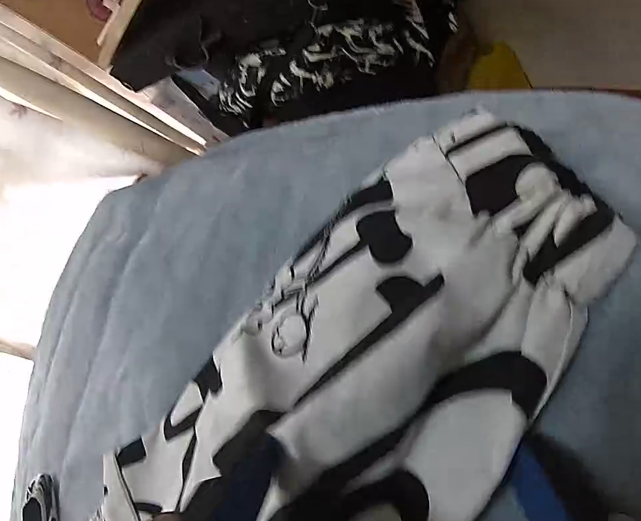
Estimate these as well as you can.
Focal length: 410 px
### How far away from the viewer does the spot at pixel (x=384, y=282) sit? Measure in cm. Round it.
18 cm.

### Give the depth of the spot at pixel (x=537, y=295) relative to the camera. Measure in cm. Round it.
15 cm.

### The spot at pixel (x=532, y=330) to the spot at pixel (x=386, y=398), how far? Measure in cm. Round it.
6 cm.

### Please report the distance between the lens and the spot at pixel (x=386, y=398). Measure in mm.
149 mm.

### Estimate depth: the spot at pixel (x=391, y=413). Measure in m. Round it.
0.15 m.

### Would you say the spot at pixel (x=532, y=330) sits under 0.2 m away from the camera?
Yes.

